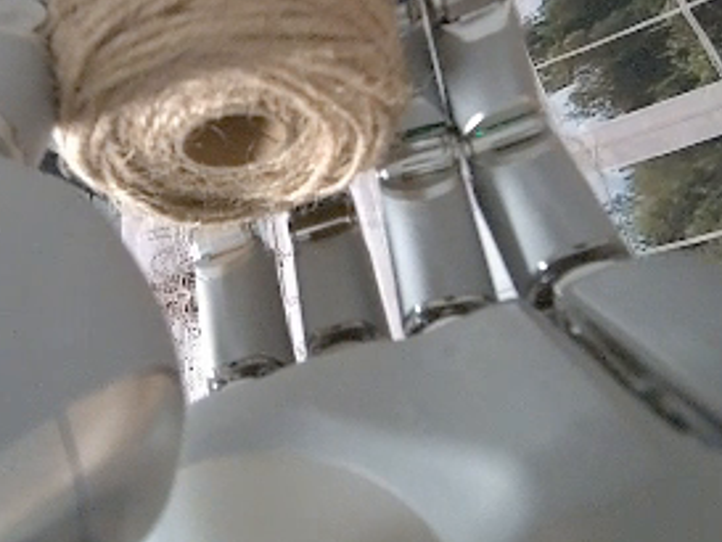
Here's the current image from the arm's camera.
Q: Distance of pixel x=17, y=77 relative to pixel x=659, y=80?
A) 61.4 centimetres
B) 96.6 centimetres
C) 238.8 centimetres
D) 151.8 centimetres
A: A) 61.4 centimetres
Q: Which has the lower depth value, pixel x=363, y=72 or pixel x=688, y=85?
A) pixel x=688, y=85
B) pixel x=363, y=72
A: B) pixel x=363, y=72
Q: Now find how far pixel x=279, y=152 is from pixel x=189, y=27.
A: 2.5 centimetres
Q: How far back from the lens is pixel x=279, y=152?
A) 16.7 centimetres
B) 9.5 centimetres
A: B) 9.5 centimetres
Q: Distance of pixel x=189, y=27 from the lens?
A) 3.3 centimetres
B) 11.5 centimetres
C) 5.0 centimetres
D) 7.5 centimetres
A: D) 7.5 centimetres
